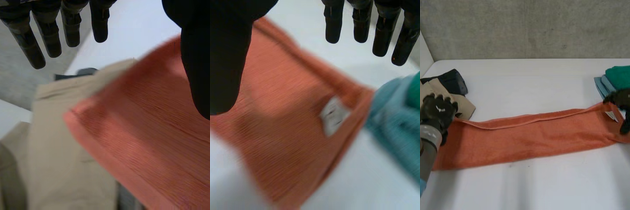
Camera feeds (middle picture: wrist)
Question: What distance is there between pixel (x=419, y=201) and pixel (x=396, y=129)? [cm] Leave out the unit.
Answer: 11.4

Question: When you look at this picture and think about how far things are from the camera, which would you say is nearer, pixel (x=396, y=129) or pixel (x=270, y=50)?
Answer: pixel (x=396, y=129)

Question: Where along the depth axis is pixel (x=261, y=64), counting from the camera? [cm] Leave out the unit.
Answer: 25.6

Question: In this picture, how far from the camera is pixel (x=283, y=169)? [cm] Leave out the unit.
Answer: 17.8

